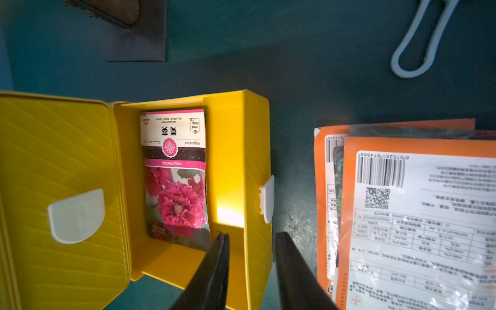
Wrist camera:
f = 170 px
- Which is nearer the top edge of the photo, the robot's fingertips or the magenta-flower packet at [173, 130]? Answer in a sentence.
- The magenta-flower packet at [173, 130] is closer to the top edge than the robot's fingertips.
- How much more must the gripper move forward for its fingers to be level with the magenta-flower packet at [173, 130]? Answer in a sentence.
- Looking down the gripper's axis, the fingertips are behind the magenta-flower packet at [173, 130] by 5.4 inches.
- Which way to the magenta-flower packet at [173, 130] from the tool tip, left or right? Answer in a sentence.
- The side of the gripper that the magenta-flower packet at [173, 130] is on is the left.
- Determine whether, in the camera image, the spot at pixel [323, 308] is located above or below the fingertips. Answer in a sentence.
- In the camera image, the spot at pixel [323, 308] is below the fingertips.
